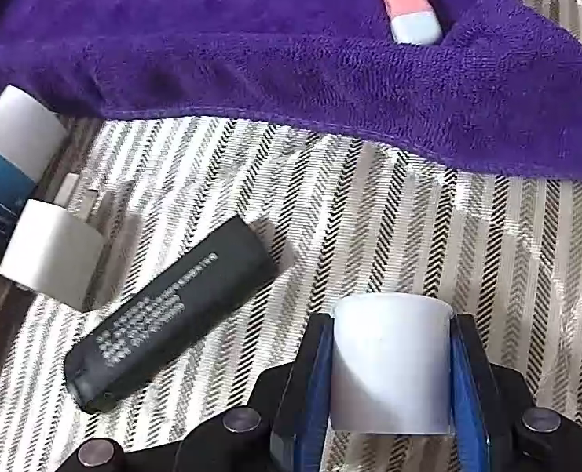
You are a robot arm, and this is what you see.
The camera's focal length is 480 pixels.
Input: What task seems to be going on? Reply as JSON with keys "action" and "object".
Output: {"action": "gripping", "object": "white cylindrical object"}
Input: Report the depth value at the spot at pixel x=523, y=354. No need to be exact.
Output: ~11 centimetres
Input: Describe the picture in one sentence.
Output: A black and blue gripper has a white cylindrical object between its jaws above a striped cloth, with a white plug adapter, a black oblong object with printed text and a purple towel nearby.
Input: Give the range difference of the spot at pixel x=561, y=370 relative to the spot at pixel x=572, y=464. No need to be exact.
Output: ~5 centimetres
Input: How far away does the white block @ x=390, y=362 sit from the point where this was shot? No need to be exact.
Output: ~10 centimetres
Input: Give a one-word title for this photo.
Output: Gripper
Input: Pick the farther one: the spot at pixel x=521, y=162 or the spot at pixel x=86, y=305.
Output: the spot at pixel x=86, y=305
